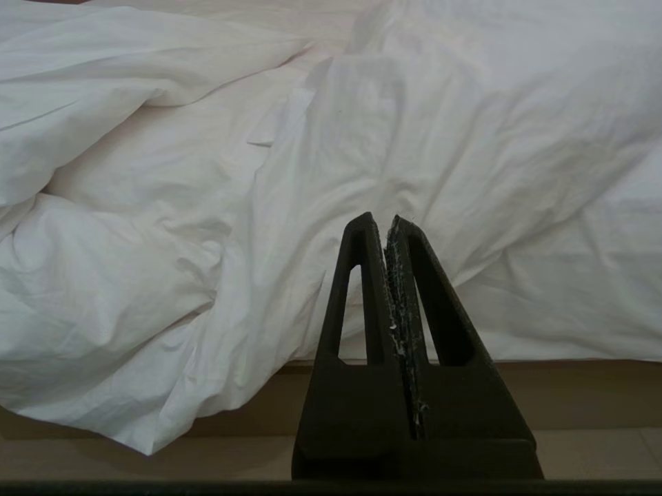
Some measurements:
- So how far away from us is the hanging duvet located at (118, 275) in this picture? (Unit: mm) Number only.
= 434
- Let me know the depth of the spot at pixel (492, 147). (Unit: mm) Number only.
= 389
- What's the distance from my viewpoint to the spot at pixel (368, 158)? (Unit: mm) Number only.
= 408
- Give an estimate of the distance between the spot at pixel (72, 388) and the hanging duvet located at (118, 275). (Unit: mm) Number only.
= 125
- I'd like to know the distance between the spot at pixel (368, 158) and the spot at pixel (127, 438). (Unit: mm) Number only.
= 381
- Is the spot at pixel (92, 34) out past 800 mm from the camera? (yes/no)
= no
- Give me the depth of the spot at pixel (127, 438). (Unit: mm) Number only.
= 474
